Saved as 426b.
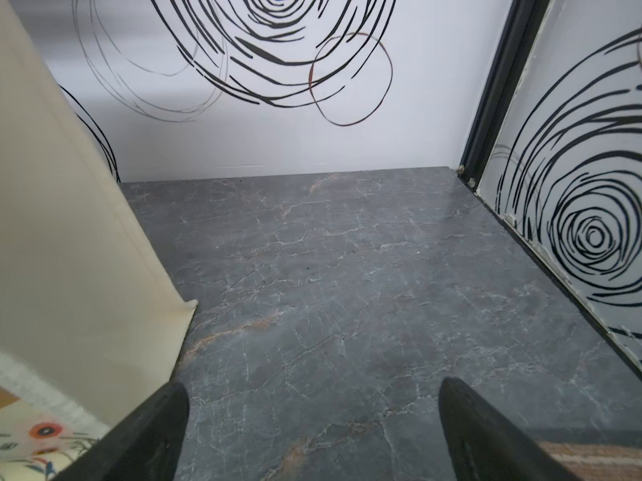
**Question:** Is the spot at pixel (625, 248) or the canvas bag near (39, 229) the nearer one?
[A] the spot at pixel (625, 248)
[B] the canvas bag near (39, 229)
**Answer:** B

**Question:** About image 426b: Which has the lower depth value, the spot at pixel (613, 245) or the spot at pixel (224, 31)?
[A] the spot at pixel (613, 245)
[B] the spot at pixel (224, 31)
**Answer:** A

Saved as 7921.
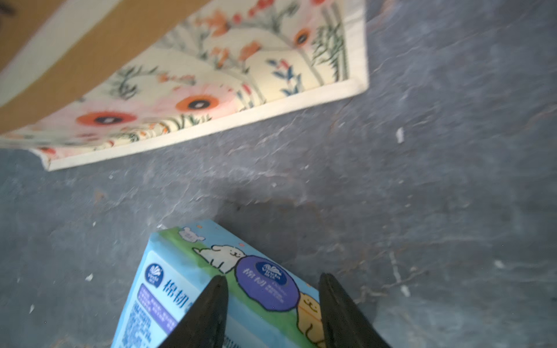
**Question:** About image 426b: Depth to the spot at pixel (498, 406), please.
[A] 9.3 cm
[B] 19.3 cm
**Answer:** B

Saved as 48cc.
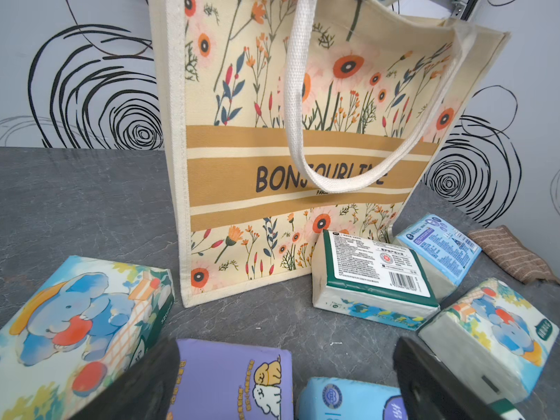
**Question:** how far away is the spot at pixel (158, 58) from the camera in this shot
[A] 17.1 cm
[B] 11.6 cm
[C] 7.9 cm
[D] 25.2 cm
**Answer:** A

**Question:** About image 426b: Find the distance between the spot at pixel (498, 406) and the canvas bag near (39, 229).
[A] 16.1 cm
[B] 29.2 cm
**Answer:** B

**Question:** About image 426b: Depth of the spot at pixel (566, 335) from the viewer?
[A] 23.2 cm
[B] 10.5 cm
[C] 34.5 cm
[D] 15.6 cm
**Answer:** A

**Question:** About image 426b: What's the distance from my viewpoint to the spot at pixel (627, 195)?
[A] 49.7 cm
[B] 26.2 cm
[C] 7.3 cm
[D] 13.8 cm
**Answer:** B

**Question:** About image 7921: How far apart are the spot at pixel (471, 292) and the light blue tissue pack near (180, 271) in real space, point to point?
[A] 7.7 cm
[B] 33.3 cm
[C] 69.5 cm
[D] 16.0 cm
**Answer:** D

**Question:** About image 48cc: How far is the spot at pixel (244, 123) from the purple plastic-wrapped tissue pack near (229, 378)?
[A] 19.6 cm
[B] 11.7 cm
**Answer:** A

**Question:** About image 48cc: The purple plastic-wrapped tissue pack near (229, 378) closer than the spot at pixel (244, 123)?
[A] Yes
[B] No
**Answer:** A

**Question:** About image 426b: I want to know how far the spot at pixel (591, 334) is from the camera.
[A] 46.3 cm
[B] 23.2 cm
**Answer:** B

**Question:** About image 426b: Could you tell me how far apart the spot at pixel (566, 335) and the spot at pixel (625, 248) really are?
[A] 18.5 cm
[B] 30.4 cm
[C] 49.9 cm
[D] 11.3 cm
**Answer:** D

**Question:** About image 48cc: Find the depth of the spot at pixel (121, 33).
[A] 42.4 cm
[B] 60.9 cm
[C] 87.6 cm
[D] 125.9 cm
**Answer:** A

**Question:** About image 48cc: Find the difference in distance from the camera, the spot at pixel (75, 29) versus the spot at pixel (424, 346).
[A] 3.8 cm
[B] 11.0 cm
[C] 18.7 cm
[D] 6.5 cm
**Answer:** B

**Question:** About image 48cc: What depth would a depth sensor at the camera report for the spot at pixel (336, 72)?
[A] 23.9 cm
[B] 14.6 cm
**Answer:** A

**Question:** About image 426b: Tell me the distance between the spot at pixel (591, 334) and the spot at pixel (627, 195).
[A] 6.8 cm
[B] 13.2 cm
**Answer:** B

